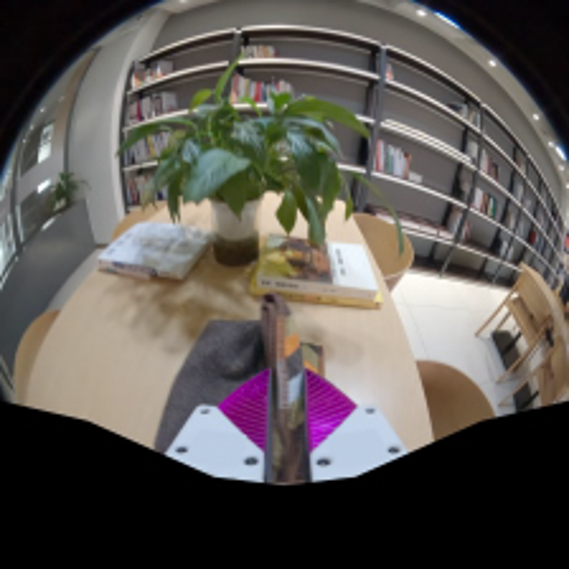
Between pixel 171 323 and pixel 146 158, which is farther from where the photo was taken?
pixel 146 158

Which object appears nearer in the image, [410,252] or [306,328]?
[306,328]

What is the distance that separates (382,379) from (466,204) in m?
2.086

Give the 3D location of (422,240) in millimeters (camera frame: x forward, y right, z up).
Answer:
(2013, 1473, 467)

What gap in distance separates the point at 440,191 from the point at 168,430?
7.408 ft

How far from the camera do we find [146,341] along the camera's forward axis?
0.272 m

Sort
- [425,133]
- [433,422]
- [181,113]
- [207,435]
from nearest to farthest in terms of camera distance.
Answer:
1. [207,435]
2. [433,422]
3. [181,113]
4. [425,133]

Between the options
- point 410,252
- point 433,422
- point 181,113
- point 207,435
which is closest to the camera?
point 207,435

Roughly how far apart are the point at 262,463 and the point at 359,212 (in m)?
1.810

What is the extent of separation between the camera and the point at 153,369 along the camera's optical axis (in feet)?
0.784

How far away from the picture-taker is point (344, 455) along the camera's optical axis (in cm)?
6.2

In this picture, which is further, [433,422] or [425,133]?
[425,133]

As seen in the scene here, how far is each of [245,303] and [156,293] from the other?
0.551ft

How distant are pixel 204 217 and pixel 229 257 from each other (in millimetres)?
299

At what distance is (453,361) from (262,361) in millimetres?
1529

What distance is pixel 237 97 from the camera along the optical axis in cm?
114.9

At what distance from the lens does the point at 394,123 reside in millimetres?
1148

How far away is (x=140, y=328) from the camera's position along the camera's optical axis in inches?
11.33

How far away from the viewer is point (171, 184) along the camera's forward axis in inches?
9.97

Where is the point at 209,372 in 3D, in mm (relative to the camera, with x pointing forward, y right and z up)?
(210, -79, -92)

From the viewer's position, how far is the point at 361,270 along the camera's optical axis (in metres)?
0.391

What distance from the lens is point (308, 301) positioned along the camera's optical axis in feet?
1.221

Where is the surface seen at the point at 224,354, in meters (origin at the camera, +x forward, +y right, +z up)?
(0.225, -0.065, -0.076)
